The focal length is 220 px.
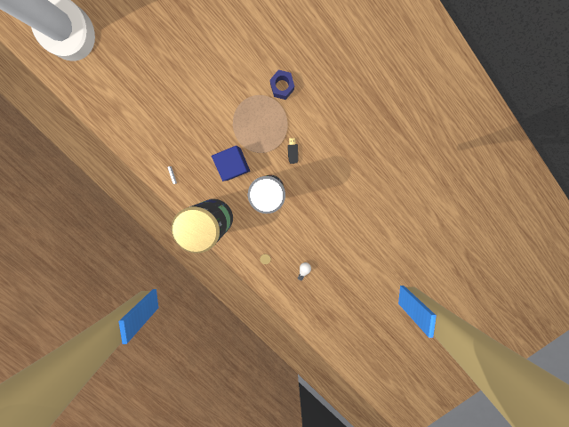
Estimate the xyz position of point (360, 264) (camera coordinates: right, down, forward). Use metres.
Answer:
(0.162, 0.109, 0.472)

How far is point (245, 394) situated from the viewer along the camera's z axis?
703mm

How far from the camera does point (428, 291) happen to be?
487 millimetres

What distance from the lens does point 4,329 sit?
0.391 m

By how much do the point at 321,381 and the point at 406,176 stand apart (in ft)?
1.647

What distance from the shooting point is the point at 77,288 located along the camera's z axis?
53.2cm

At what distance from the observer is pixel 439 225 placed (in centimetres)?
46.0

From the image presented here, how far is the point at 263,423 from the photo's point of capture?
2.226 ft

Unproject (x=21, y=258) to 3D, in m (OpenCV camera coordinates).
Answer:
(-0.575, 0.098, 0.485)

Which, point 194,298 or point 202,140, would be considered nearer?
point 202,140

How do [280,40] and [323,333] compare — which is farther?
[323,333]

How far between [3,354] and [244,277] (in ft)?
1.345

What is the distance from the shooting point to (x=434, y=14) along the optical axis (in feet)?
1.276

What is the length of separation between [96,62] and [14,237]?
439 mm

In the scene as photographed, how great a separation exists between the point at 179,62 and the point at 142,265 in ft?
2.058

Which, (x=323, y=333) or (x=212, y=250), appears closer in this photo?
(x=212, y=250)

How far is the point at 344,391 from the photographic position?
531 millimetres
